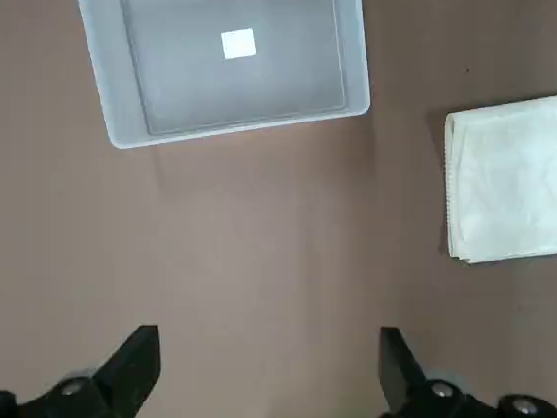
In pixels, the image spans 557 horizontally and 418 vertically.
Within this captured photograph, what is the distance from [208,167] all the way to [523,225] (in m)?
0.495

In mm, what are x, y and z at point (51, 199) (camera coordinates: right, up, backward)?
(-349, 14, -589)

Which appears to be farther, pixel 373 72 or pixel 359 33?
pixel 373 72

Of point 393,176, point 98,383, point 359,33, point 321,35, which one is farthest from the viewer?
point 393,176

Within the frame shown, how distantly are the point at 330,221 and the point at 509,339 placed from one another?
0.372 m

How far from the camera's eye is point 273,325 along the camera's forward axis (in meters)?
0.622

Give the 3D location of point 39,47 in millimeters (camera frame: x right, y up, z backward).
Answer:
(-339, 230, -544)

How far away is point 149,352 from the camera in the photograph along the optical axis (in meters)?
0.134

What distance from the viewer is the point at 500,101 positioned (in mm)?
542

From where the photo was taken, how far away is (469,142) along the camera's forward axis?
21.57 inches

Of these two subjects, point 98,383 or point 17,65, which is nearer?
point 98,383

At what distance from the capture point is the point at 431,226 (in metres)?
0.583

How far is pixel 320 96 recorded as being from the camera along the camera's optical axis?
54.9cm

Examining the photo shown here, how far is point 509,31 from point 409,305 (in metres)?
0.437

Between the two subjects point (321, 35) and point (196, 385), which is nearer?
point (321, 35)

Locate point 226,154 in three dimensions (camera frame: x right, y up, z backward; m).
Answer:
(-0.076, 0.082, -0.568)

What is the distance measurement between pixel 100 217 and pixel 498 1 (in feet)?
2.176

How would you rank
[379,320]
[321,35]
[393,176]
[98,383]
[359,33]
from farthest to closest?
[379,320] → [393,176] → [321,35] → [359,33] → [98,383]

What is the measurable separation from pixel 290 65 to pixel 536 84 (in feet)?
1.187

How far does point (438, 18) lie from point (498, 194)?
274 millimetres

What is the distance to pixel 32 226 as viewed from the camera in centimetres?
59.8

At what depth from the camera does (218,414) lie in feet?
2.165

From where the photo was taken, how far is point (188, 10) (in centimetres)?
52.9
